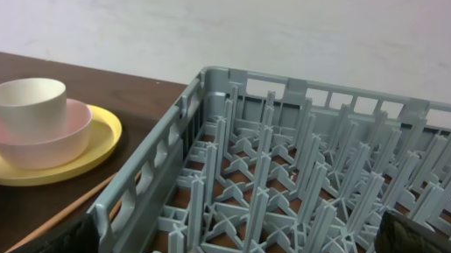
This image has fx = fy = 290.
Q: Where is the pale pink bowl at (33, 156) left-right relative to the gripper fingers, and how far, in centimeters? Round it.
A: 23 cm to the left
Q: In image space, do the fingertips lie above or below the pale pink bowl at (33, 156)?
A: below
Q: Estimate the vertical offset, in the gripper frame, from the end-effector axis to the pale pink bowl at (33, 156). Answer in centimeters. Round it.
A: 8 cm down
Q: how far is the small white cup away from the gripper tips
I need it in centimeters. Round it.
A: roughly 30 cm
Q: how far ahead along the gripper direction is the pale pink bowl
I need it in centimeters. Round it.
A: roughly 21 cm
